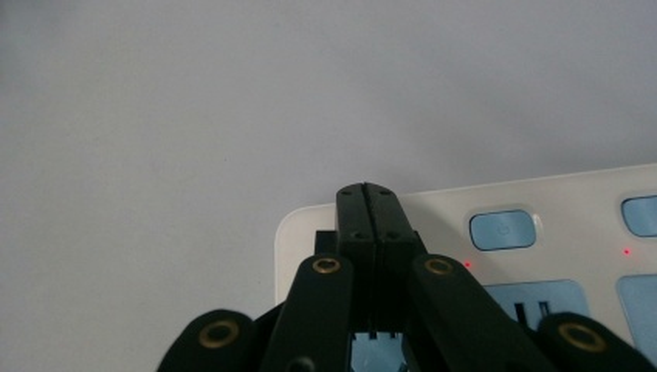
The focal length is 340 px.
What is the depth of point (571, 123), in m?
0.13
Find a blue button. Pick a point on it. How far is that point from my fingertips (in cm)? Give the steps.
Where the fingertips would meet: at (354, 211), depth ~ 11.2 cm
Blue button: at (502, 230), depth ~ 9.9 cm
Forward = object depth - fingertip depth = 9.9 - 11.2 = -1.3 cm
Right of the fingertips ~ 4.3 cm
Down from the fingertips ~ 0.5 cm
Distance = sqrt(forward**2 + right**2 + down**2) = sqrt((-1.3)**2 + 4.3**2 + 0.5**2) = 4.5 cm
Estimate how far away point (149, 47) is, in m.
0.20
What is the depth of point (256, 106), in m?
0.17
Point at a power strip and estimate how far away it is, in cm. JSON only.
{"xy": [561, 228], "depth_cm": 9.5}
